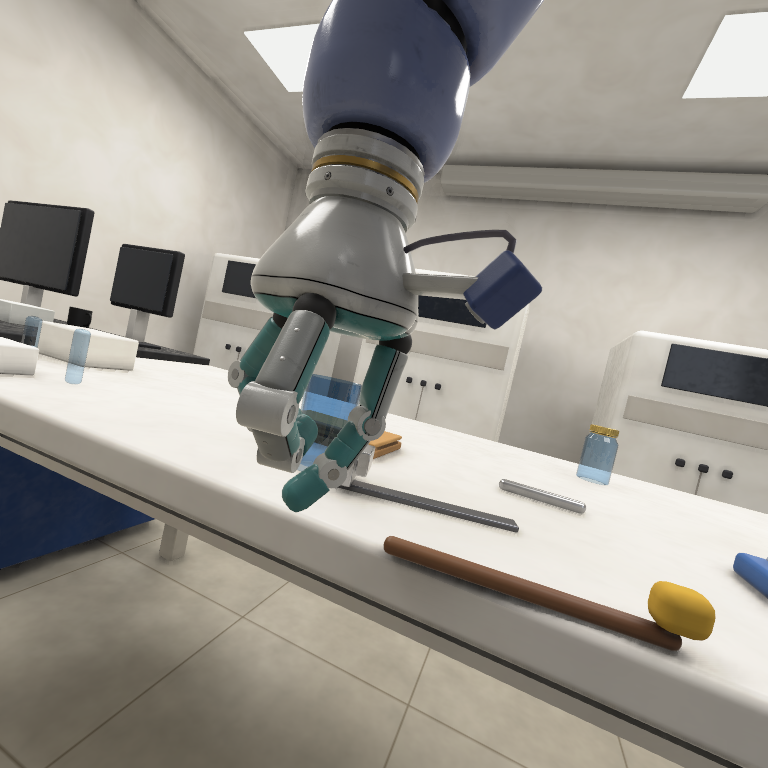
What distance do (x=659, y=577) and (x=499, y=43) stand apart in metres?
0.48

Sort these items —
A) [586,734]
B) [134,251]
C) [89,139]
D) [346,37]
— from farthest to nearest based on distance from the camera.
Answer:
[89,139], [134,251], [586,734], [346,37]

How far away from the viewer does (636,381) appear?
2.52 m

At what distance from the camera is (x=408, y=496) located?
460mm

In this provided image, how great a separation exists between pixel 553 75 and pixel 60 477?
3659mm

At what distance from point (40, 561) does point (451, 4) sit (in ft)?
6.24

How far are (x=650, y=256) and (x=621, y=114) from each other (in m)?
1.30

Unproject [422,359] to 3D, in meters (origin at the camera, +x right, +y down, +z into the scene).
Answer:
(0.310, -0.197, 3.130)

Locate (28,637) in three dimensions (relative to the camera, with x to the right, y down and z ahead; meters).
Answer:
(-0.971, 0.692, 1.064)

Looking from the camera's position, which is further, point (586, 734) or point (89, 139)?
point (89, 139)

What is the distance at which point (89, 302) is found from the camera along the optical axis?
10.099 ft

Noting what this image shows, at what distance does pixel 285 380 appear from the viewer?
146mm

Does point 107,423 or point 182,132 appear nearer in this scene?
point 107,423

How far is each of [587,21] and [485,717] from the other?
3453 mm

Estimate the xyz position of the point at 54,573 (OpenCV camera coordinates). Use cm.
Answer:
(-112.6, 64.7, 133.0)

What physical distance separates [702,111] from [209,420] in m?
3.85

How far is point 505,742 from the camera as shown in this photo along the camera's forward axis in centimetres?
107.2

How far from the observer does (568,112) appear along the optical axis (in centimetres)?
304.0

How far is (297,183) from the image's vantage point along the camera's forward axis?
16.380 feet

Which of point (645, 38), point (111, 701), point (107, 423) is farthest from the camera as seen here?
point (645, 38)

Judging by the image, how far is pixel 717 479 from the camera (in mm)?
2352

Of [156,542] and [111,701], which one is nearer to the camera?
[111,701]

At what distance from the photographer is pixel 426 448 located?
85.0 cm
